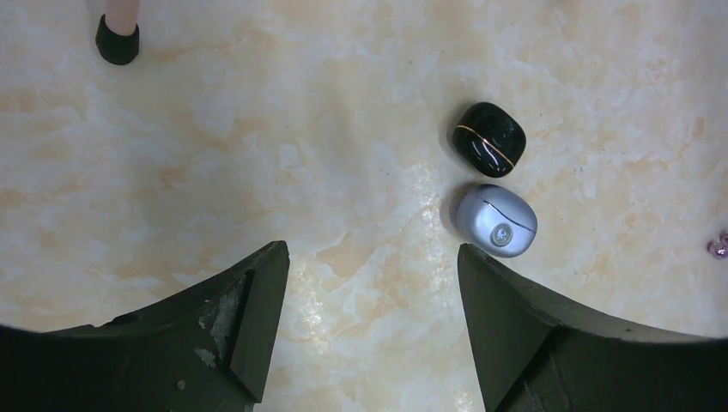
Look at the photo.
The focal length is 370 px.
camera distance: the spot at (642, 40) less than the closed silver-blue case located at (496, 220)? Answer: Nope
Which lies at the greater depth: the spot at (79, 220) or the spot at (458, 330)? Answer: spot at (458, 330)
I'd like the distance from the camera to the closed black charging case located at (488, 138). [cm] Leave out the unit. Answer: 25.8
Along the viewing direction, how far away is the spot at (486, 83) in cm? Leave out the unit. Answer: 28.0
